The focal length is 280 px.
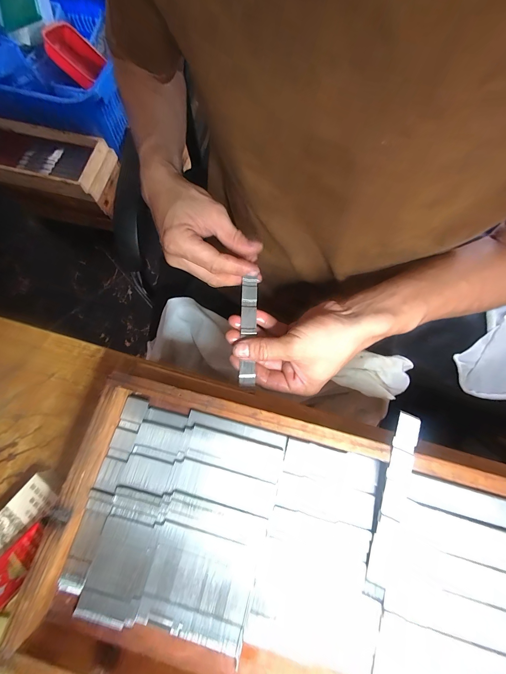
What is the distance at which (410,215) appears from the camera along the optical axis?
243 mm

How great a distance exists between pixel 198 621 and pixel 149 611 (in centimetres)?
3.6

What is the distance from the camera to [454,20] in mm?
146

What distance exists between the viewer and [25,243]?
1.131m

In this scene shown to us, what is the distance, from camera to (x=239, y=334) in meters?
0.288

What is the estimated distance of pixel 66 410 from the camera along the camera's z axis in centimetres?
27.8

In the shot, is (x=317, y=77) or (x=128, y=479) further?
(x=128, y=479)

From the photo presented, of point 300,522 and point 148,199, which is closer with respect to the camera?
point 300,522

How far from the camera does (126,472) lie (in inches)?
8.74

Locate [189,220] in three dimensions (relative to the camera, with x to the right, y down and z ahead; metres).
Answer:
(-0.063, -0.116, 0.274)

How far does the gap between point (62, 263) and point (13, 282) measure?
0.208 m

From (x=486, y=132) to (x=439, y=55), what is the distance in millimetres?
58

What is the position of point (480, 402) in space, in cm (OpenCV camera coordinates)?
(50.4, 14.6, 61.0)

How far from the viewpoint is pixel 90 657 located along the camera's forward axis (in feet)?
0.602

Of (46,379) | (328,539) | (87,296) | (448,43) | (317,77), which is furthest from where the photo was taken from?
(87,296)

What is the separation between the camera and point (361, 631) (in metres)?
0.195

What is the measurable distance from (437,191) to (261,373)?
0.218 metres

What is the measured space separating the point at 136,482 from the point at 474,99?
34.9 cm

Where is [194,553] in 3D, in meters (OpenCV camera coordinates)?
(-0.044, 0.165, 0.210)

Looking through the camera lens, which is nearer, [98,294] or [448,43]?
[448,43]

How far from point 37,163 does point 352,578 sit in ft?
4.572

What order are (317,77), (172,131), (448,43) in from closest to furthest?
(448,43)
(317,77)
(172,131)

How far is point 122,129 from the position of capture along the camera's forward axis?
3.351 ft
